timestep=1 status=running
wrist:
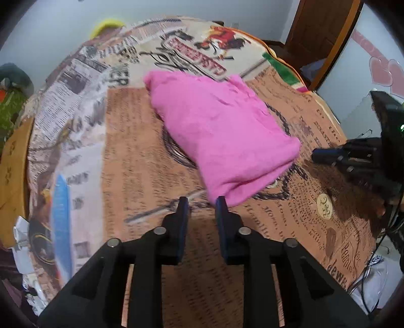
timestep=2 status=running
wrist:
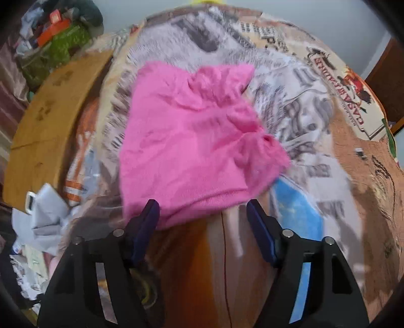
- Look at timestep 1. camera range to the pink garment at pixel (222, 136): 17.2cm
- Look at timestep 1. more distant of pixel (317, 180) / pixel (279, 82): pixel (279, 82)
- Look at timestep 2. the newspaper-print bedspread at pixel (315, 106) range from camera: 14.3cm
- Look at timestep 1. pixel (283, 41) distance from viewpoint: 148.0cm
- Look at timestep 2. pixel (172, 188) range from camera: 13.6cm
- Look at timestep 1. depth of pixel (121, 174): 16.6cm
